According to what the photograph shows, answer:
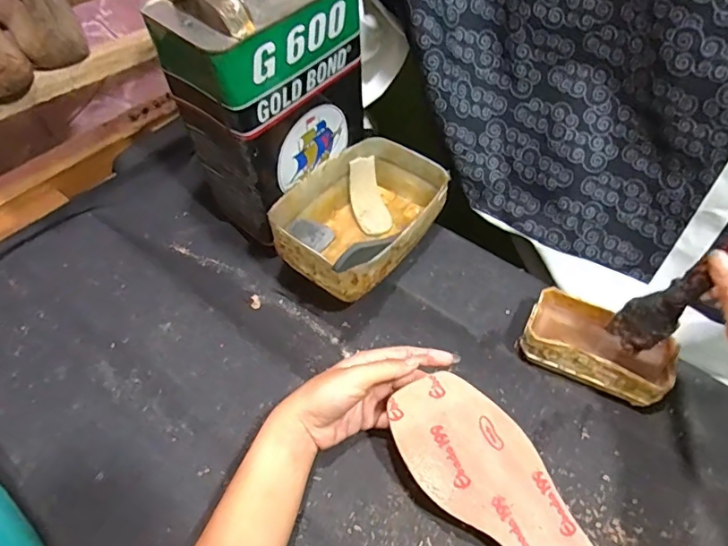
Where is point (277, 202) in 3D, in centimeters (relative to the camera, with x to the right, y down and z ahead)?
(-8.5, -6.9, 50.5)

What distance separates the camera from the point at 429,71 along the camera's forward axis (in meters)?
0.56

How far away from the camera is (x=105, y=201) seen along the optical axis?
0.62 m

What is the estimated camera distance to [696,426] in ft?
1.43

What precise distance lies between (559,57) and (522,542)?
46.8 cm

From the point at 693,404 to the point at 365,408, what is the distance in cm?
29.5

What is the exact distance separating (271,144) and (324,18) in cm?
11.8

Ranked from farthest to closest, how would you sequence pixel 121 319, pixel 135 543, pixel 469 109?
pixel 469 109 → pixel 121 319 → pixel 135 543

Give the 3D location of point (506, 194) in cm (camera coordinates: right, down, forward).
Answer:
(17.9, -9.9, 63.4)

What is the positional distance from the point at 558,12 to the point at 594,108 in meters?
0.10

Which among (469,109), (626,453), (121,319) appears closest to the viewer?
(626,453)

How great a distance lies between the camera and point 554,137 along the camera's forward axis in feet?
1.87

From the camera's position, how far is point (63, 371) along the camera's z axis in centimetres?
47.9

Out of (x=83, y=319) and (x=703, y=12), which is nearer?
(x=703, y=12)

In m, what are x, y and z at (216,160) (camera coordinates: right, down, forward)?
(-0.148, -0.113, 0.516)

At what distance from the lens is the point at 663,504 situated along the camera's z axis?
16.33 inches

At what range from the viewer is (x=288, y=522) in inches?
14.20

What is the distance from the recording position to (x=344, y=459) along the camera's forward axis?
1.401 ft

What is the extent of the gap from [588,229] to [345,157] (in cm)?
29.4

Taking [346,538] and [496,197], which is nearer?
[346,538]

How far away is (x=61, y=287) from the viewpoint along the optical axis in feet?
1.76

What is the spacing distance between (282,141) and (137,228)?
0.781 feet
